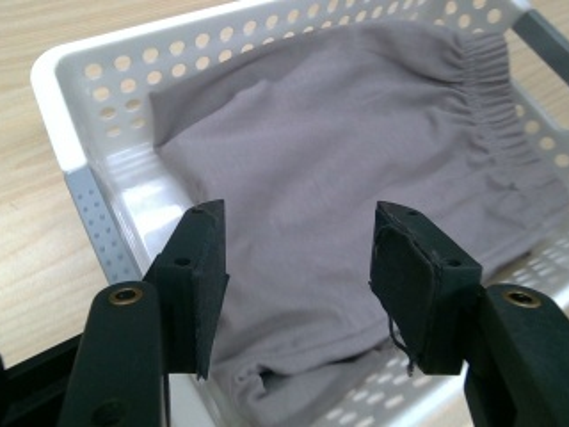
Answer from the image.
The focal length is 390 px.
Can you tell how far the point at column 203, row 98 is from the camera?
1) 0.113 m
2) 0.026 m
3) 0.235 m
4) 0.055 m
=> 3)
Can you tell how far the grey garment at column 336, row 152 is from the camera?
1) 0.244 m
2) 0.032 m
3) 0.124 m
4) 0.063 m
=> 1)
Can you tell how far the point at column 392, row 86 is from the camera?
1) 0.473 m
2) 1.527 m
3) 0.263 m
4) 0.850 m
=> 3)
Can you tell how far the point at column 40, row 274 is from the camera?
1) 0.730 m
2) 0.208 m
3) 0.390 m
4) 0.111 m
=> 2)
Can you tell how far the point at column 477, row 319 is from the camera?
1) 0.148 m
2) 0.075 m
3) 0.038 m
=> 2)
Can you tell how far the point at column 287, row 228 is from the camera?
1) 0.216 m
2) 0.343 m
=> 1)
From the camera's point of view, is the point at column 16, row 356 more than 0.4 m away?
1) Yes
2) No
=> 2)
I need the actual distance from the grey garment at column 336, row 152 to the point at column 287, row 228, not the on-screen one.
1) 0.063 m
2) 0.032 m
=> 1)
